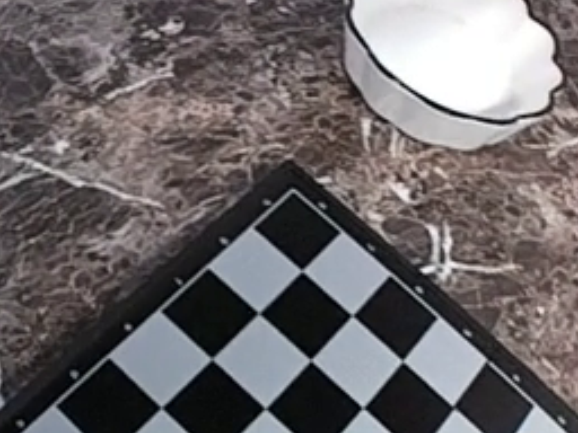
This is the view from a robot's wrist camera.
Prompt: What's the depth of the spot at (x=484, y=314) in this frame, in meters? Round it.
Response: 0.40 meters.

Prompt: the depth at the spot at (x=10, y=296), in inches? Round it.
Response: 13 inches.

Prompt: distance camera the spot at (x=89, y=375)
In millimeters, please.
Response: 313 millimeters.

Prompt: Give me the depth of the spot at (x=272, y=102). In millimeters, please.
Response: 436 millimeters.

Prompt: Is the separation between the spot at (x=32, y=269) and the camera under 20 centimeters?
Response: No.

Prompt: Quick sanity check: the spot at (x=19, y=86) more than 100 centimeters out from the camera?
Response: No.

